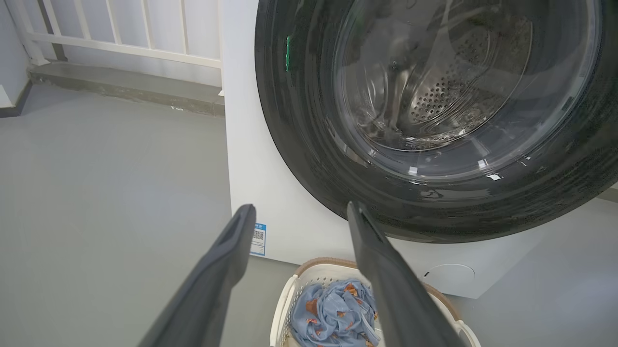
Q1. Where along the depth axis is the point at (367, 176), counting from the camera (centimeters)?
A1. roughly 35.4 cm

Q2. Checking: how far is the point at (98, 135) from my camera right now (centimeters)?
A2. roughly 87.6 cm

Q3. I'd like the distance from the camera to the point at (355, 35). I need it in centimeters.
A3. roughly 28.3 cm

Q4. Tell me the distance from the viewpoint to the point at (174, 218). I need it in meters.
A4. roughly 0.616 m

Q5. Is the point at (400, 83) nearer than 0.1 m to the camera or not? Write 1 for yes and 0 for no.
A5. 0

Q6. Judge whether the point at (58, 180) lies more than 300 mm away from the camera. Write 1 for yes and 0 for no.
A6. 1

